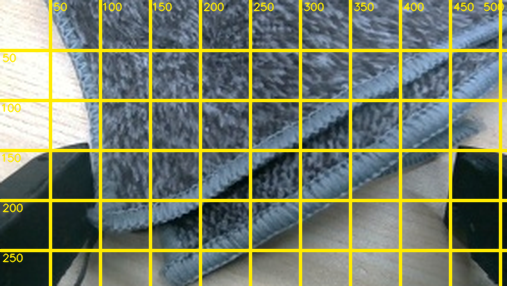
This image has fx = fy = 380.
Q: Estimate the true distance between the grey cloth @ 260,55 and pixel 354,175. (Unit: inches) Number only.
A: 1.4
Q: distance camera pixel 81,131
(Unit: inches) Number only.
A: 4.3
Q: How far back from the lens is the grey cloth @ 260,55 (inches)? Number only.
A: 3.6
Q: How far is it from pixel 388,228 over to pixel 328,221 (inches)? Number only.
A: 0.6
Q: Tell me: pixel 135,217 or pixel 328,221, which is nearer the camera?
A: pixel 135,217
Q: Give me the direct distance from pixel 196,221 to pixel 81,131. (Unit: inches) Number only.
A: 1.9
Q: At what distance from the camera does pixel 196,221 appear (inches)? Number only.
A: 3.6
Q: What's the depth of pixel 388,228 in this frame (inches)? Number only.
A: 4.0
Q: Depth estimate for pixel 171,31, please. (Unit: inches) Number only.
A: 3.7
